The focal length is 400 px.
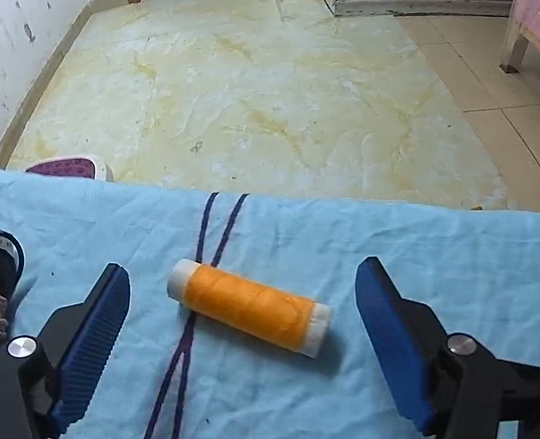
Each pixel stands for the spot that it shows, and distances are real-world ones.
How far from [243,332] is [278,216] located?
0.171 ft

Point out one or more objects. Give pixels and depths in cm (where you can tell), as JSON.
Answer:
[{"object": "orange thread spool", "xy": [252, 304]}, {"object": "yellow-veined marble floor", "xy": [257, 91], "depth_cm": 144.6}, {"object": "wrinkled light-blue cloth", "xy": [462, 265], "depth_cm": 14.6}]

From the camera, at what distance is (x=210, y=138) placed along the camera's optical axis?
4.305 ft

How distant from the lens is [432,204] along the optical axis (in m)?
1.091

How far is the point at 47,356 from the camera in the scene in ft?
0.242

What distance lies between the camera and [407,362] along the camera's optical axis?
0.271 ft

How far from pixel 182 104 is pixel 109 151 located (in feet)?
1.108

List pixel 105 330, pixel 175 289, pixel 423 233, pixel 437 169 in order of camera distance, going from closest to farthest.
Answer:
pixel 105 330 < pixel 175 289 < pixel 423 233 < pixel 437 169

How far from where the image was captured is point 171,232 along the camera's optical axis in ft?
0.538

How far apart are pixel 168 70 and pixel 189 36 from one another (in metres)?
0.308

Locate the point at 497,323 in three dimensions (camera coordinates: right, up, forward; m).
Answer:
(0.087, -0.042, 0.130)

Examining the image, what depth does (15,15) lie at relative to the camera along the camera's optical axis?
4.274ft

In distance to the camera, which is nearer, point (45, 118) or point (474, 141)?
point (474, 141)

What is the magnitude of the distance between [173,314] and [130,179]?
3.831ft

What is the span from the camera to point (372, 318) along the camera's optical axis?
0.108 m

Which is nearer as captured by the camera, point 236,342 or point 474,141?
point 236,342

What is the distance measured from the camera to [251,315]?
0.424ft

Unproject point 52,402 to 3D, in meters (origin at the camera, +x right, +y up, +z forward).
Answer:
(-0.042, -0.039, 0.065)
